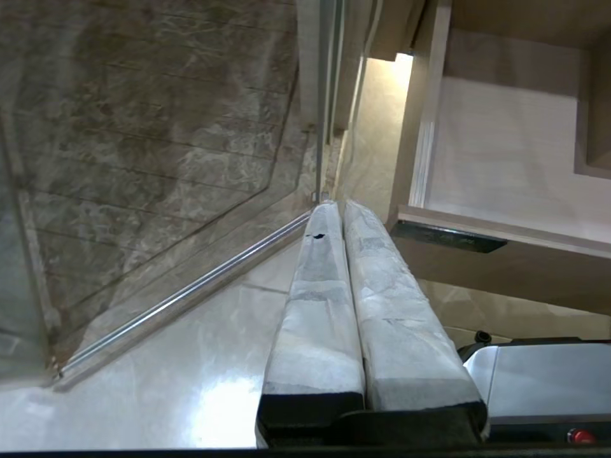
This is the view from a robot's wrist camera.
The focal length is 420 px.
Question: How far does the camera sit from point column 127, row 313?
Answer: Approx. 70.7 cm

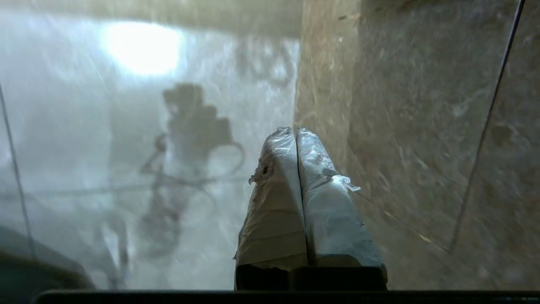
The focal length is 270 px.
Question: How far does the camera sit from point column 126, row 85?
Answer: Approx. 49.2 cm

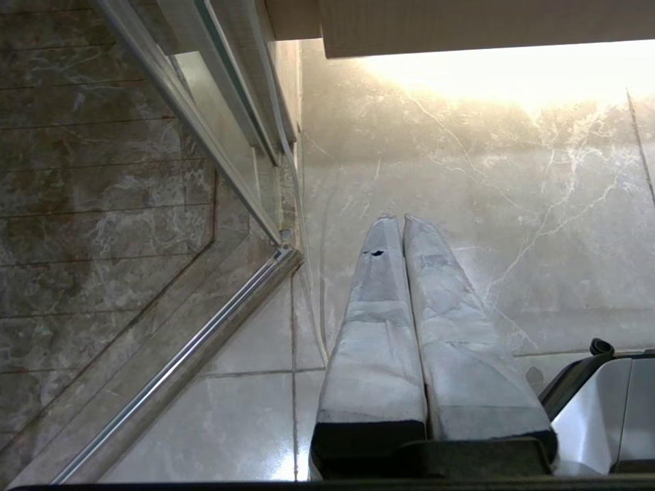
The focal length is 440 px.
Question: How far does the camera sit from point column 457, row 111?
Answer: Approx. 70.1 cm

